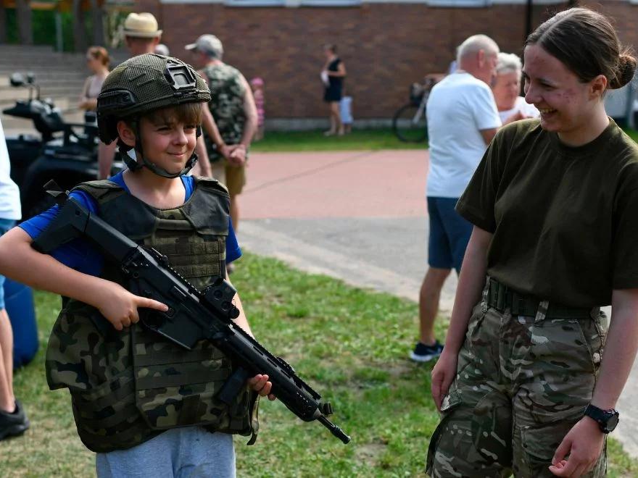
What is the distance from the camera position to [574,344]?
2.32 m

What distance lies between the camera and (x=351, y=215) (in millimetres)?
10556

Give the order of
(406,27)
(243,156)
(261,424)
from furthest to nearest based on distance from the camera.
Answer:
(406,27) > (243,156) > (261,424)

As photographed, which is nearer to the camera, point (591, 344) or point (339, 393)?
point (591, 344)

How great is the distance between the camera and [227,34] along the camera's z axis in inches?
882

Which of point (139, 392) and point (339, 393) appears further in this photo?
point (339, 393)

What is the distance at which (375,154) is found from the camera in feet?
55.5

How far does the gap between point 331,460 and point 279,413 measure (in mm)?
645

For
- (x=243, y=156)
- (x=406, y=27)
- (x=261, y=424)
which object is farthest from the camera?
(x=406, y=27)

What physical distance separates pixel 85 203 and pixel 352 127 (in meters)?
20.3

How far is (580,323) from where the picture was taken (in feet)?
7.67

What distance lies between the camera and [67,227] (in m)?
2.32

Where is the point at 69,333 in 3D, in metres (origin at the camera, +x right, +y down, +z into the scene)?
(-0.65, 0.25, 2.39)

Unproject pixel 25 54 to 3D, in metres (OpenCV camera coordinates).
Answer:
(-7.09, -4.46, 22.30)

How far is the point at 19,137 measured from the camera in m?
8.82

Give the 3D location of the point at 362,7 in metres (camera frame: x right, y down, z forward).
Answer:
(1.06, -5.71, 22.46)

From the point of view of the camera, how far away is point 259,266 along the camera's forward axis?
7724mm

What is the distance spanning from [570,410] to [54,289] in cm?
135

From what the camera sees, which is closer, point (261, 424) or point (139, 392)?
point (139, 392)

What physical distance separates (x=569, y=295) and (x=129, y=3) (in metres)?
26.7

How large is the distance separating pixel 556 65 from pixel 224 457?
54.5 inches

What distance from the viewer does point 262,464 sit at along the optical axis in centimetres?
416

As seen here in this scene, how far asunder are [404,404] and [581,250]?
268 cm
